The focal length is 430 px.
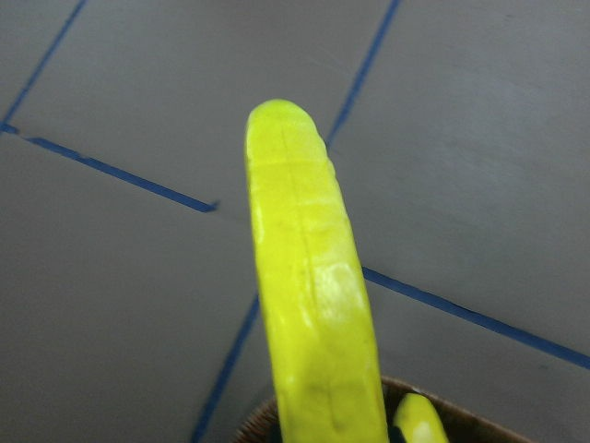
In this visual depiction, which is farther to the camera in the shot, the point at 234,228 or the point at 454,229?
the point at 234,228

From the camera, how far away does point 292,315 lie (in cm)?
12.4

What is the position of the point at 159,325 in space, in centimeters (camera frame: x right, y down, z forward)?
(-13.3, 10.3, 41.7)

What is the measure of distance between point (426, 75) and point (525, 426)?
1.124 feet

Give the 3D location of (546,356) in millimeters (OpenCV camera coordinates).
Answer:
(207, 113, 352)

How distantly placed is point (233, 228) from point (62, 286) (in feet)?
0.632

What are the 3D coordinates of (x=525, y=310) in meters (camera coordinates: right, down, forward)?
(0.197, 0.078, 0.366)

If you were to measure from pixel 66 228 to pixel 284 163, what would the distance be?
1.334 feet

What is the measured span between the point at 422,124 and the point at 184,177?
0.845 ft

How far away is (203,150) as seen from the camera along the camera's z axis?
0.471 metres

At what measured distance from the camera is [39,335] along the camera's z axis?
435mm

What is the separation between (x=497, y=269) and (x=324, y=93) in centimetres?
25.1

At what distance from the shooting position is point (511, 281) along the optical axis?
0.375 metres

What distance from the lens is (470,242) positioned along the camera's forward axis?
392 millimetres

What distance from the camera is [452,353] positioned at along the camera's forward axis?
36.4 centimetres

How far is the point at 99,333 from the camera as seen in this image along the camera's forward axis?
425mm

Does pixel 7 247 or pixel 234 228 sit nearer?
pixel 234 228

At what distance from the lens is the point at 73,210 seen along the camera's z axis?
0.475 m

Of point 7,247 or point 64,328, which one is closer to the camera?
point 64,328

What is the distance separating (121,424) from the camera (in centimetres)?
39.3

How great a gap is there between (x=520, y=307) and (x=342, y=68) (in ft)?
0.991

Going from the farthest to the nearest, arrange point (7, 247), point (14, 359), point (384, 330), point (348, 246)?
1. point (7, 247)
2. point (14, 359)
3. point (384, 330)
4. point (348, 246)

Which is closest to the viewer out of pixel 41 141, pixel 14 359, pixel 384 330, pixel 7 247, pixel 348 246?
pixel 348 246
